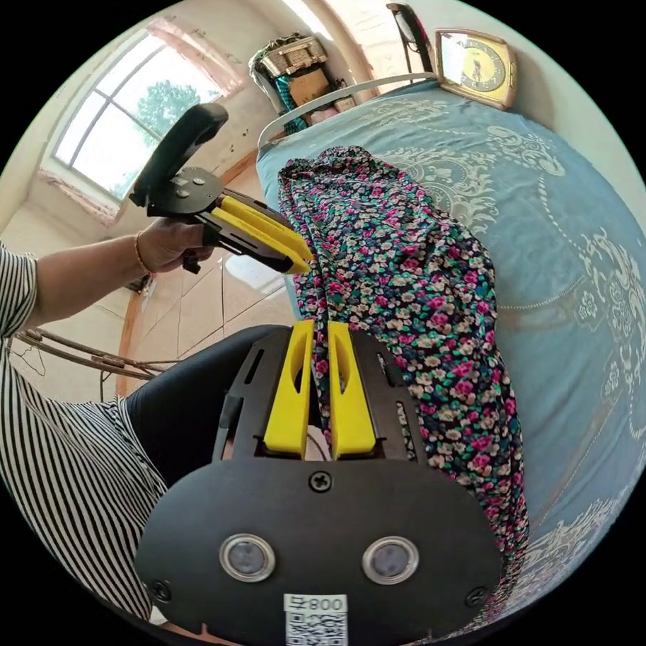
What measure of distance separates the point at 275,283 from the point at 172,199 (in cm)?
96.1

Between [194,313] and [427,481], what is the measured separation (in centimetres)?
165.2

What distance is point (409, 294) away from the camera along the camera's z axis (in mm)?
200

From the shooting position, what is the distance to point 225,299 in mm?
1207

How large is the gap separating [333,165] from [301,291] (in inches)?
10.74

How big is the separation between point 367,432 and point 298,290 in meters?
0.22

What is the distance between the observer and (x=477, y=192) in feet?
0.72

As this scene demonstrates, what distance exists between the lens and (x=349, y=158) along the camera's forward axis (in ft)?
0.96

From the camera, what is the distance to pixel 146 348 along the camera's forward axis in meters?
1.68

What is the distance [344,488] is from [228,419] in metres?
0.05

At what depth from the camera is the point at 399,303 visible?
0.668 ft

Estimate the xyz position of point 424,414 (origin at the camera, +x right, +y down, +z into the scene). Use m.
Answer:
(0.096, 0.086, 0.162)

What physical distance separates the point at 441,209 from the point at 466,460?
0.32 meters

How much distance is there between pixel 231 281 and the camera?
1244mm

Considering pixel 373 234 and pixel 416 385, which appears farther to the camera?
pixel 373 234

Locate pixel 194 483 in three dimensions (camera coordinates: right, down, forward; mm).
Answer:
(-36, 44, 37)

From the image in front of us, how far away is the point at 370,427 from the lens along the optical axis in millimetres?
63

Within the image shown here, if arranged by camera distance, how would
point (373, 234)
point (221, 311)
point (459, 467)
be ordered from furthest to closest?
point (221, 311)
point (373, 234)
point (459, 467)

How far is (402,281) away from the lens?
208 millimetres

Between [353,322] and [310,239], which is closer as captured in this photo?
[353,322]

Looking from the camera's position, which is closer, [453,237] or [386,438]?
[386,438]

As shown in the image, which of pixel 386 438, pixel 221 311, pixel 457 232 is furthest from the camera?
pixel 221 311

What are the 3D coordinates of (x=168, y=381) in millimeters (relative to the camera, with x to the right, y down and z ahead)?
(-213, 79, 218)
